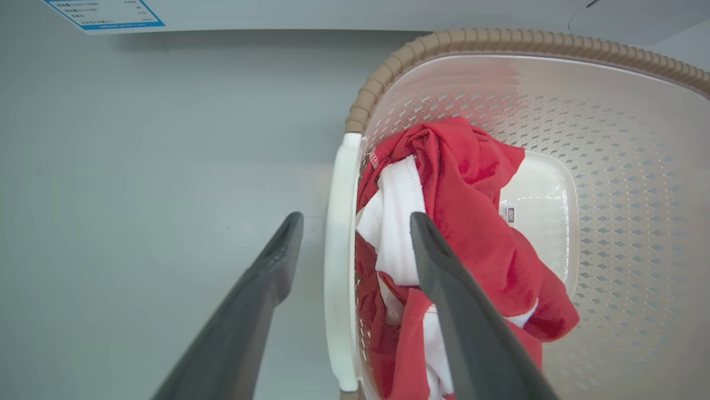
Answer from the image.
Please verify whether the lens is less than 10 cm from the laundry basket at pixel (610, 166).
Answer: No
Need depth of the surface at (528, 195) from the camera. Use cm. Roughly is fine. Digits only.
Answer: 28
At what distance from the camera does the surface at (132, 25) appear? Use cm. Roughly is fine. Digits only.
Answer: 22
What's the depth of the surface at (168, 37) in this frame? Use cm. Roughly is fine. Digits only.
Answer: 24
